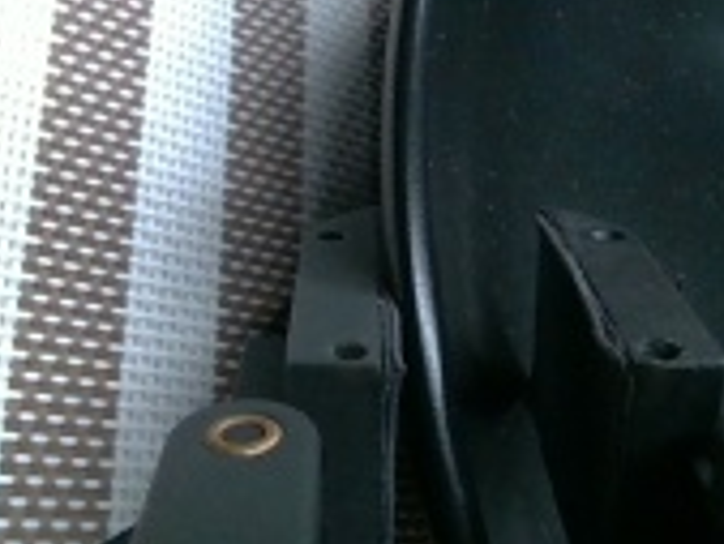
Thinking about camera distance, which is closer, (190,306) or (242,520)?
(242,520)

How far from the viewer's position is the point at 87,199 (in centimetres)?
10.6

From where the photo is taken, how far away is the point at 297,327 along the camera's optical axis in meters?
0.081

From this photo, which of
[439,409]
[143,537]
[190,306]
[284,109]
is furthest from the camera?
[284,109]

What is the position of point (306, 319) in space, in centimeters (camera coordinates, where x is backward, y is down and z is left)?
(-8.3, 0.4, 0.5)

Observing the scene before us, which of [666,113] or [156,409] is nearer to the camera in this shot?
[156,409]

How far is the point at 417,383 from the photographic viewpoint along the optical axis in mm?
84

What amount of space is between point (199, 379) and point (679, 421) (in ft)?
0.166

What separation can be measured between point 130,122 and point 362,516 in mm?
58

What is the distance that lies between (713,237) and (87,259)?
12.6 cm

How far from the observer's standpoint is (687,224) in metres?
0.177

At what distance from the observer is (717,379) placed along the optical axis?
0.239 ft

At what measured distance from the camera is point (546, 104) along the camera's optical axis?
6.29 inches

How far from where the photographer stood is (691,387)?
7.3 centimetres

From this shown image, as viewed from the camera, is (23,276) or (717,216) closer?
(23,276)

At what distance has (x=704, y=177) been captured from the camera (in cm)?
18.6

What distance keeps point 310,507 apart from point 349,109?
7.0 cm

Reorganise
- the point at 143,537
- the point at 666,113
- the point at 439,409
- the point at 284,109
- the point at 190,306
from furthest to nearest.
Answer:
1. the point at 666,113
2. the point at 284,109
3. the point at 190,306
4. the point at 439,409
5. the point at 143,537

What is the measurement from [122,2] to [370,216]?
0.137ft

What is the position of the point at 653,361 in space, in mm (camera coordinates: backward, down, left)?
(-72, 7, -23)

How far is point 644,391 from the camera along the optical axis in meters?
0.073

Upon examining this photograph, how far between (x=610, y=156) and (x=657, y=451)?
10.2cm

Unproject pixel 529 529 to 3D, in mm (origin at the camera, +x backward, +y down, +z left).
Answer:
(-94, 26, -17)
